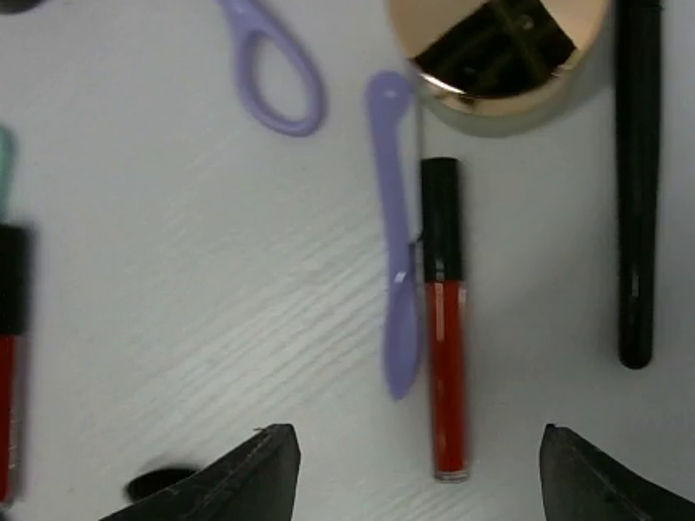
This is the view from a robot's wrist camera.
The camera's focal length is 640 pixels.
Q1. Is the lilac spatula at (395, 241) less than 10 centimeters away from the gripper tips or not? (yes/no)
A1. yes

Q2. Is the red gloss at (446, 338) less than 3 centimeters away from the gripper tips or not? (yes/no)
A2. no

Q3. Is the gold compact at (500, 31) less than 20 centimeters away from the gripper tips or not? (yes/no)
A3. yes

